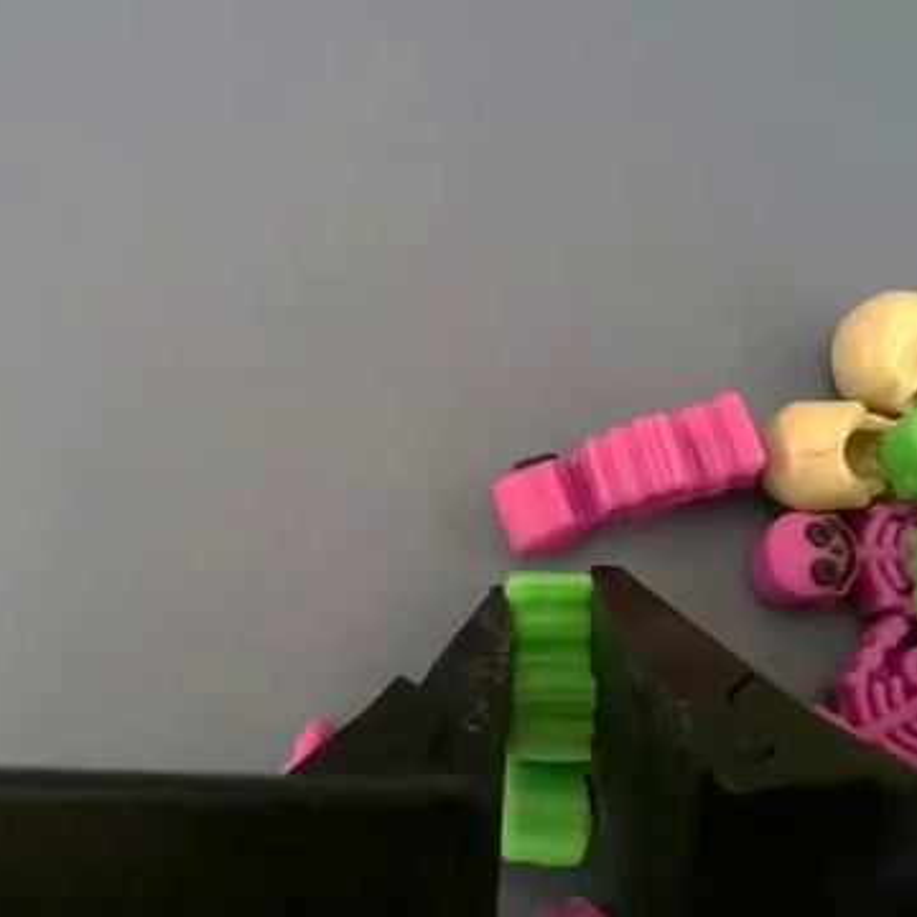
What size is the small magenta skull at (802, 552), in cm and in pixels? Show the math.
True size: about 1.1 cm
Edges: (802, 513), (802, 604)
Size in pixels = 604 - 513 = 91 px
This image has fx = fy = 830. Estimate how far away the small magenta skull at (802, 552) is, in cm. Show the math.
Distance = focal length * true size / size in pixels = 830 * 1.1 / 91 = 10.0 cm
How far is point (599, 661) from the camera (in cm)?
8.6
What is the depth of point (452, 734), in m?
0.064
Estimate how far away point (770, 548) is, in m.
0.103
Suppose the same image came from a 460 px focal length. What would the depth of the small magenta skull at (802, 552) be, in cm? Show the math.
Distance = focal length * true size / size in pixels = 460 * 1.1 / 91 = 5.6 cm
